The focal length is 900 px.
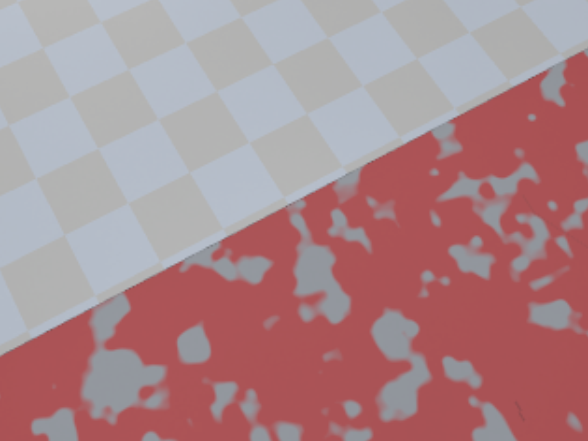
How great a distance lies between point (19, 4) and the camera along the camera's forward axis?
0.161m

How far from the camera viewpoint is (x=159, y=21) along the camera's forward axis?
0.161 m

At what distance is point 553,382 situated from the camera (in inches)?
5.62

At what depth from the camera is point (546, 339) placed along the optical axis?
145 mm
